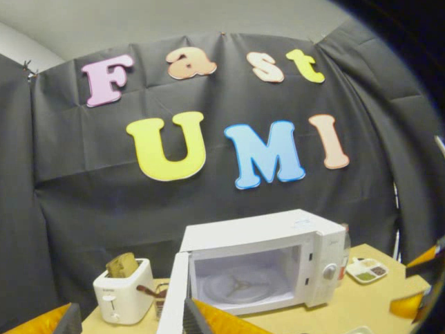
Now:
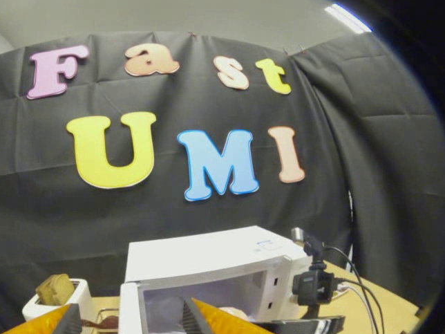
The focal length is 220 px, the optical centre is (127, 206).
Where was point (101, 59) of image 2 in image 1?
[145, 66]
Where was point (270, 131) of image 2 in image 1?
[311, 119]
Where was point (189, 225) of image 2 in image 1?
[241, 210]
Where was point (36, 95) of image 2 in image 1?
[95, 103]
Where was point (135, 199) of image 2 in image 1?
[192, 190]
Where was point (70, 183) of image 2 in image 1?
[133, 178]
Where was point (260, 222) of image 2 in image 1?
[308, 206]
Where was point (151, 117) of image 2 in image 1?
[199, 115]
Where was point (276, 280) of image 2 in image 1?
[310, 255]
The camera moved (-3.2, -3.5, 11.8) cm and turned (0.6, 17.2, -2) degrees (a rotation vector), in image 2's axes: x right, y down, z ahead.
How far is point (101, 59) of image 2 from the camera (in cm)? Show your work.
Same point in image 1: (145, 66)
Lens distortion: too large to triangulate
Estimated depth ~ 84.5 cm
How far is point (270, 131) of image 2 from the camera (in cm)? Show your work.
Same point in image 1: (311, 119)
Lens distortion: too large to triangulate
Estimated depth ~ 84.7 cm
